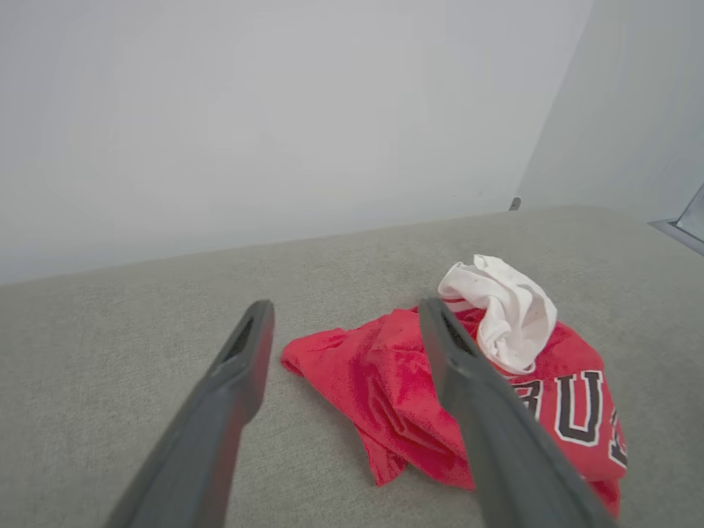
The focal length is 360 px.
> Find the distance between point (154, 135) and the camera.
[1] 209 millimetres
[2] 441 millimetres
[2] 441 millimetres
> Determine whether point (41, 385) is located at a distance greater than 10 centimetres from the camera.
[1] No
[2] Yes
[2] Yes
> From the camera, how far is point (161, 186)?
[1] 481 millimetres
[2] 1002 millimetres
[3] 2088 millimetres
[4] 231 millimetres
[1] 481 millimetres
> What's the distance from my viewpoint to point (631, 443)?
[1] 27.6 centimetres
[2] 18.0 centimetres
[1] 27.6 centimetres
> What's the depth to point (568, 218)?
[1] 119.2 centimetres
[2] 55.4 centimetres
[2] 55.4 centimetres
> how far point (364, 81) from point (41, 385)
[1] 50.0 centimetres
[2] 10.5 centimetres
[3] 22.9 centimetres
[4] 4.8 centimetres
[1] 50.0 centimetres
